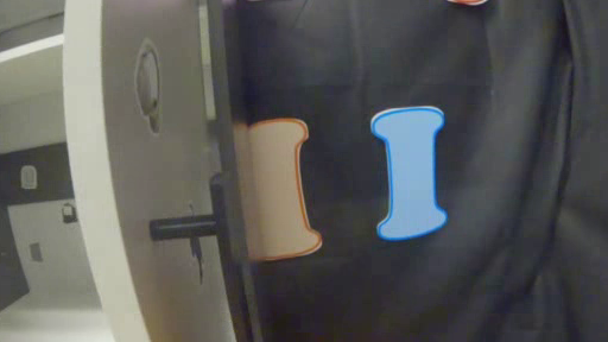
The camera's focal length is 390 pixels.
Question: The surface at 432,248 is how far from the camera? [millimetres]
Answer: 587 millimetres.

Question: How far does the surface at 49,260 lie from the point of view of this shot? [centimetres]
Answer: 50.8 centimetres.

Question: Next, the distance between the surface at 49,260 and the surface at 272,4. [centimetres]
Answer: 59.7 centimetres.

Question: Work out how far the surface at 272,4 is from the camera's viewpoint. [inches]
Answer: 22.7 inches.

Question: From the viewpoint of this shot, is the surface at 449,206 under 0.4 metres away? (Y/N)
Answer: N.

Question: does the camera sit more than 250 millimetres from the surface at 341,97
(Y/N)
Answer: Y.

